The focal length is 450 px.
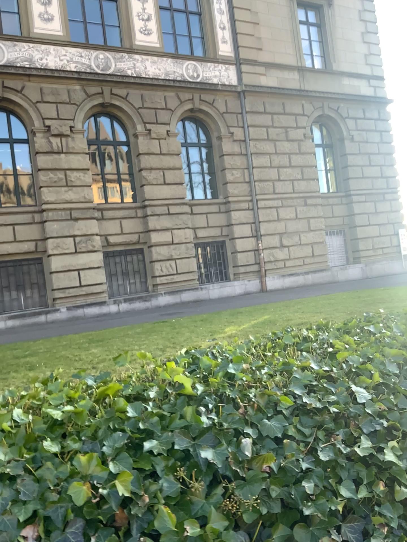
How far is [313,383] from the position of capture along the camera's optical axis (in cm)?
130

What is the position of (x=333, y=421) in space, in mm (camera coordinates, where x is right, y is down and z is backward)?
(344, 413, -1198)

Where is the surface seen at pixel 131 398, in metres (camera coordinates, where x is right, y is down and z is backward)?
(-0.21, 0.40, -1.36)

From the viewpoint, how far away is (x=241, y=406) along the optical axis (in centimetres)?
122

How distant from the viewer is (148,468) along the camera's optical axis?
1.03 meters

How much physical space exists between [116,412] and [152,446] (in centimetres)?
18

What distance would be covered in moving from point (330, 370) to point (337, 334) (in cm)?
41

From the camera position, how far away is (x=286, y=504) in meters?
1.02

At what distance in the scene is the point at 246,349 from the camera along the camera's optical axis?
169 centimetres

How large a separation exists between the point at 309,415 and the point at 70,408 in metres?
0.64

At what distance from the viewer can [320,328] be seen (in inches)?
77.5

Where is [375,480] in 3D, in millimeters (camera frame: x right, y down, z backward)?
(403, 504, -1061)

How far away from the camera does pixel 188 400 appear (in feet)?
4.09

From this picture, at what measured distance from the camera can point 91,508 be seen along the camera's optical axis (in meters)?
0.94

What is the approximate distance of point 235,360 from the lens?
1.55 m

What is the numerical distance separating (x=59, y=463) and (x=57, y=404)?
0.24 meters
